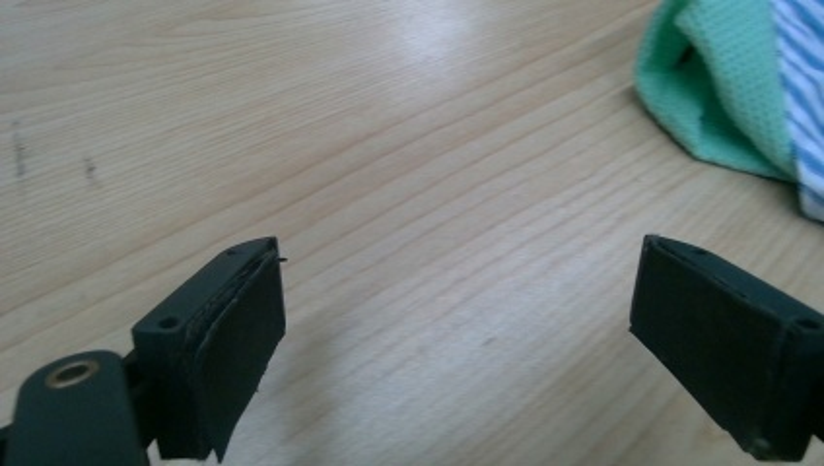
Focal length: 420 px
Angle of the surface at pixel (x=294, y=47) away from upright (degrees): 90
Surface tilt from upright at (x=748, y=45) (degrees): 52
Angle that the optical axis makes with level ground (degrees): 60
